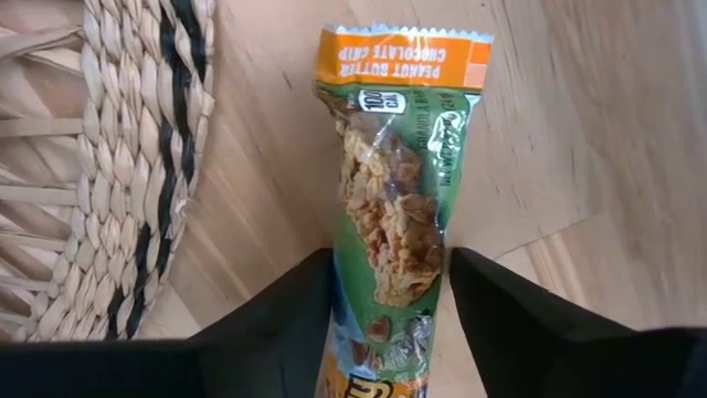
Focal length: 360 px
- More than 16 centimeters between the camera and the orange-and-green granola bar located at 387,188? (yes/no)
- no
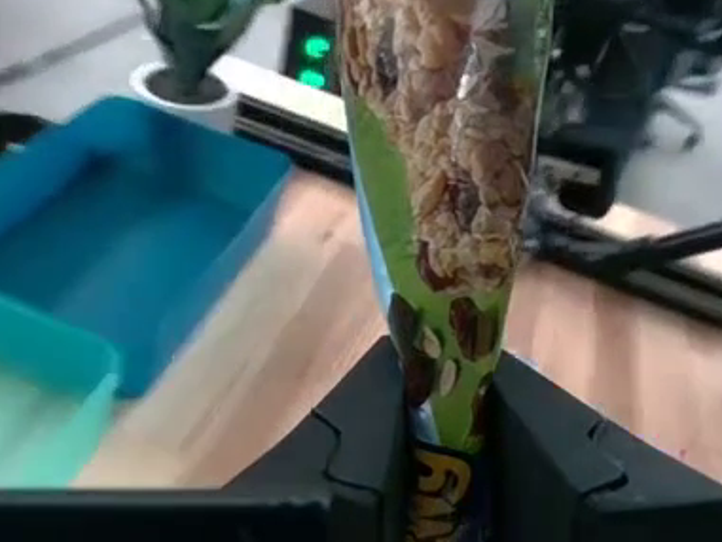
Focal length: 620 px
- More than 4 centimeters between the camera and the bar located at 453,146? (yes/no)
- yes
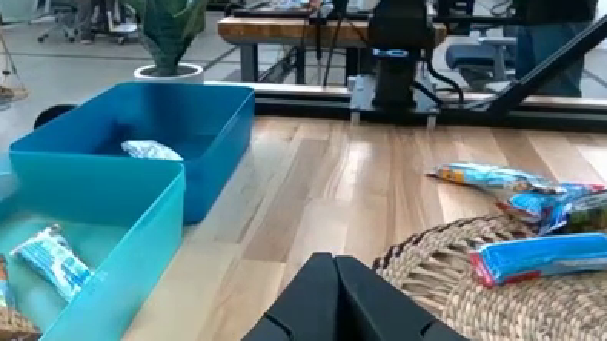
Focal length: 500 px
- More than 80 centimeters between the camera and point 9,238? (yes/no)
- no
